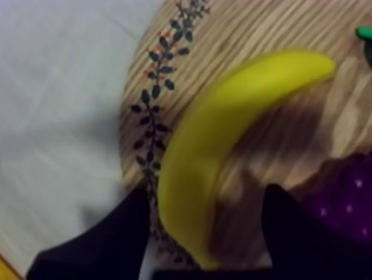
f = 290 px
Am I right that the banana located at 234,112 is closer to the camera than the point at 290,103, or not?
yes
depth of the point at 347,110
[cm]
17.5 cm
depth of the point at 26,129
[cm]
23.0 cm
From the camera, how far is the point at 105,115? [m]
0.212 m
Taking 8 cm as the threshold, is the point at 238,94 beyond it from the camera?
yes
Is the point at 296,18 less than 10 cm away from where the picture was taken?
no
